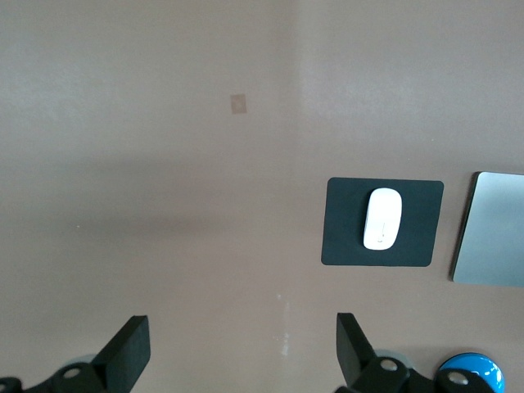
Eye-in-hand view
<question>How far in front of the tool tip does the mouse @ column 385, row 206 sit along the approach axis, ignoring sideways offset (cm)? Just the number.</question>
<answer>38.5</answer>
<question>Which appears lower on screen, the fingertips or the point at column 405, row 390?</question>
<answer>the point at column 405, row 390</answer>
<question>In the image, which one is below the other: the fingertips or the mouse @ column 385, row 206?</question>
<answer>the fingertips</answer>
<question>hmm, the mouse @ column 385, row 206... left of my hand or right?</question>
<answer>right</answer>
